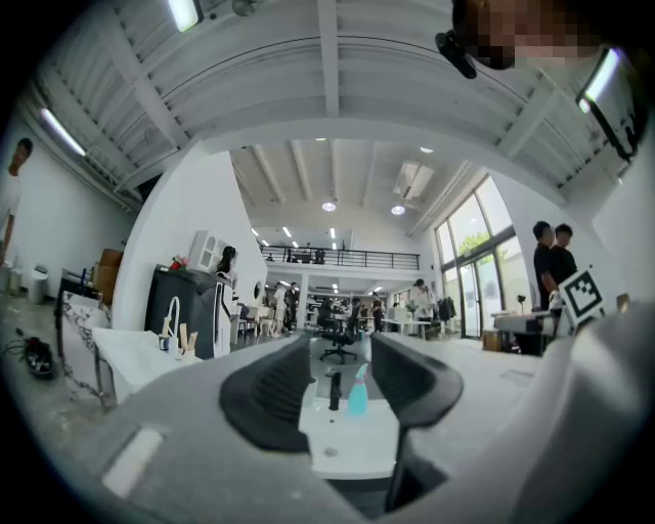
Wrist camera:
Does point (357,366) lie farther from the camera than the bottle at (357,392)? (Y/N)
Y
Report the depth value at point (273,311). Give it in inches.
159.4in
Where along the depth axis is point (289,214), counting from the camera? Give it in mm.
6982mm
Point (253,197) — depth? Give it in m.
6.505m
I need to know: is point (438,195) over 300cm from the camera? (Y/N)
Y
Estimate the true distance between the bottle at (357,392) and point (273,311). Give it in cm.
408.4cm
